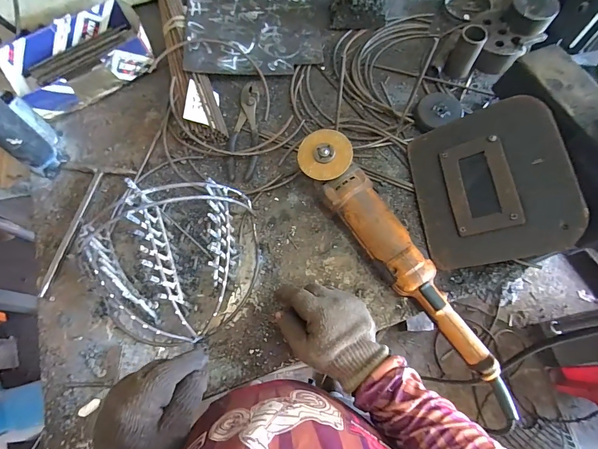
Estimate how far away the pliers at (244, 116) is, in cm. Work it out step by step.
Edges: (255, 82), (245, 181)
Real size parallel to the image plane ≈ 17.4 cm
Apparent size = √((255 - 245)² + (181 - 82)²) = 100 px
Focal length ≈ 330 px
Distance from the camera = focal length · real size / apparent size = 330 · 17.4 / 100 = 57.4 cm
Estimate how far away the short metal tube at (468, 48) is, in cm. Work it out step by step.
Edges: (480, 24), (451, 78)
Real size parallel to the image plane ≈ 10.8 cm
Apparent size = √((480 - 451)² + (78 - 24)²) = 61 px
Distance from the camera = focal length · real size / apparent size = 330 · 10.8 / 61 = 58.4 cm
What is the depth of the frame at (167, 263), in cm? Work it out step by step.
Edges: (75, 253), (260, 253)
Real size parallel to the image plane ≈ 24.9 cm
Apparent size = 260 - 75 = 185 px
Distance from the camera = focal length · real size / apparent size = 330 · 24.9 / 185 = 44.4 cm
